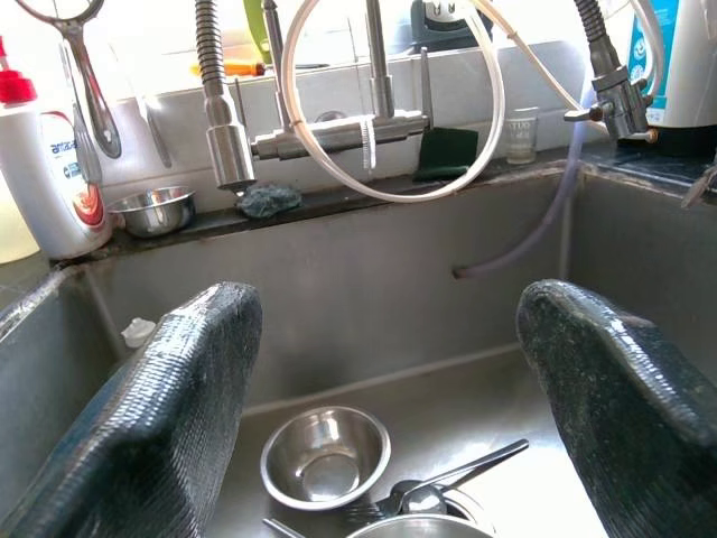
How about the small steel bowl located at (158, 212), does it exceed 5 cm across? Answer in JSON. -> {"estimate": true}
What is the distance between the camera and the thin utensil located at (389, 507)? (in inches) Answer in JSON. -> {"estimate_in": 15.3}
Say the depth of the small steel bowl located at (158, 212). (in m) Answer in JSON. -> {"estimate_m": 0.429}
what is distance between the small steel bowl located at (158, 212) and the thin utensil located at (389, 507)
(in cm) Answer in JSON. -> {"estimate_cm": 34.5}
